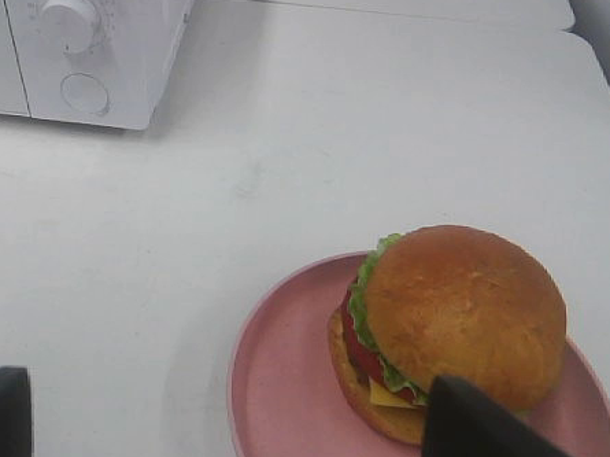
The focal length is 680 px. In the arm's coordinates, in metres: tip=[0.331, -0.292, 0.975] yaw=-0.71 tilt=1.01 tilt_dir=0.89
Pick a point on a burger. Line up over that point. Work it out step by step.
Burger: pixel (461, 316)
Spot straight below the gripper: below the image
Offset right in the image ~ 0.098 m
Offset up in the image ~ 0.111 m
Image right, in the arm's axes = (cos(yaw), sin(yaw)) = (cos(-0.71), sin(-0.71)) = (0.758, -0.652)
Image up, in the arm's axes = (-sin(yaw), cos(yaw)) = (0.652, 0.758)
Move = offset right * image right + offset up * image up = 0.098 * (0.758, -0.652) + 0.111 * (0.652, 0.758) = (0.147, 0.020) m
Target = tip + move = (0.331, -0.292) + (0.147, 0.020) = (0.478, -0.272) m
Distance to move = sqrt(0.147**2 + 0.020**2) = 0.148 m
Lined up to begin with (within 0.02 m)? 0.148 >= 0.02, so no
